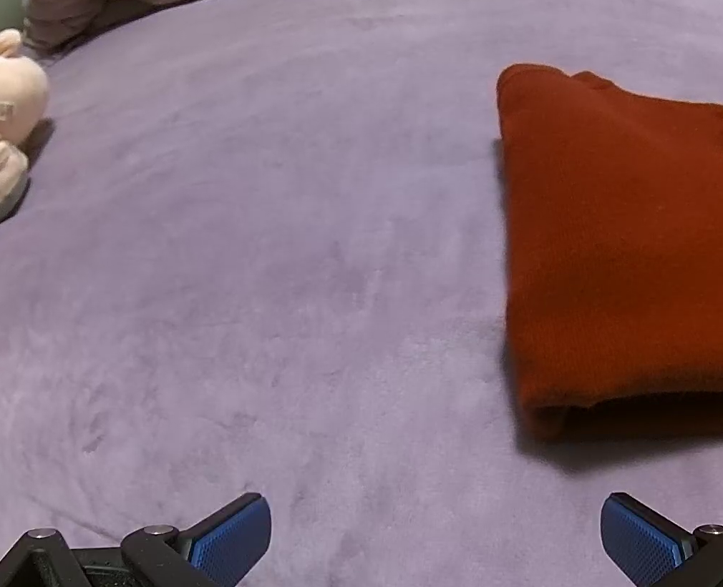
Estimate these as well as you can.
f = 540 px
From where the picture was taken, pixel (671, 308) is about 19.8 centimeters away.
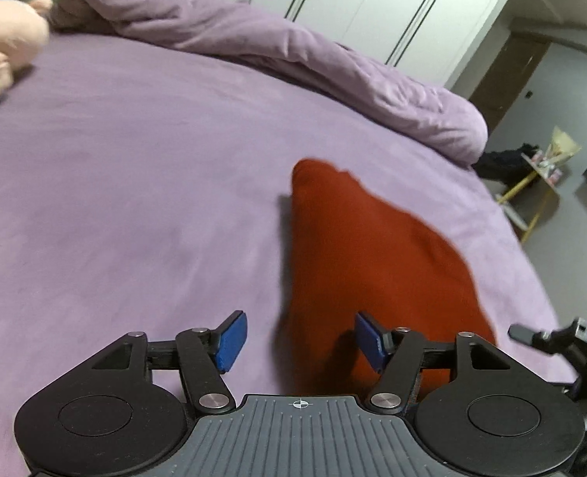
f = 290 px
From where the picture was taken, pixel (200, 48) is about 67.0 centimeters away.
